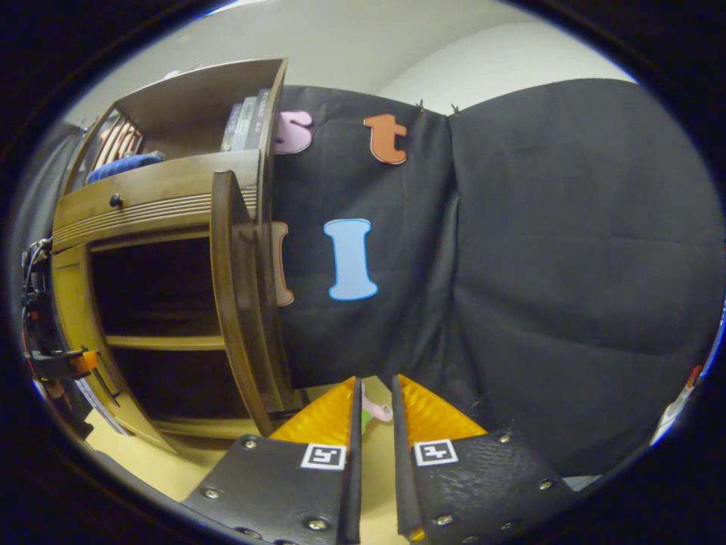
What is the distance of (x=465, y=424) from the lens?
7.8 centimetres

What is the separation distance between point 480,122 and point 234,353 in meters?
1.181

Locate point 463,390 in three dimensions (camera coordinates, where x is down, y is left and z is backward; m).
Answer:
(0.654, -0.492, -0.981)

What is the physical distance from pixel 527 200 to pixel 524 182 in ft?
0.247

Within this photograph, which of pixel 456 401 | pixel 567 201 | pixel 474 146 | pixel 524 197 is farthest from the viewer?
pixel 456 401

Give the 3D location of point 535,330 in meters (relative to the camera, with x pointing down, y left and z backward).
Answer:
(0.220, -0.587, -0.656)

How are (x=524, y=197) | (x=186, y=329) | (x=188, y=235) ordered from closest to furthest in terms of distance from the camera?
(x=188, y=235) < (x=186, y=329) < (x=524, y=197)

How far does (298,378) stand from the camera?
80.9 centimetres

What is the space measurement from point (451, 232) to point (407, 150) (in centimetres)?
44.8

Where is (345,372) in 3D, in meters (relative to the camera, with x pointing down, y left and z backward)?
(0.446, 0.072, -0.879)

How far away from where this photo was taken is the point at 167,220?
284 millimetres

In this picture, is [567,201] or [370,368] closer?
[567,201]

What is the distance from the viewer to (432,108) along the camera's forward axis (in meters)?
0.936

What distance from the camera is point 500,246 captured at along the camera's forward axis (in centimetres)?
79.3

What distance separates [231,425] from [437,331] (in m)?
0.918

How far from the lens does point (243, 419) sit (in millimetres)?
492

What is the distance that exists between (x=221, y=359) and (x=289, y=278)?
0.429 meters

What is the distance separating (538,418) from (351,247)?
103.3 centimetres

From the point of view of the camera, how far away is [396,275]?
0.910 m

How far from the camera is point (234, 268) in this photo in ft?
0.378

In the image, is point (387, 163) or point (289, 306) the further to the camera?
point (387, 163)

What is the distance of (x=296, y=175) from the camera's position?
0.750 m
